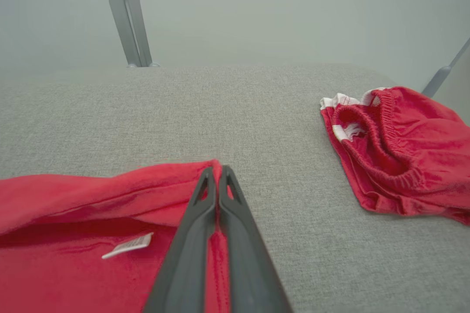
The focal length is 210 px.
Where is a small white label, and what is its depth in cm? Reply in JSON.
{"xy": [129, 245], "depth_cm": 14.4}
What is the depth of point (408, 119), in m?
0.210
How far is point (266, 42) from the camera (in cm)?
60.5
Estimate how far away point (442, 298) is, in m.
0.142
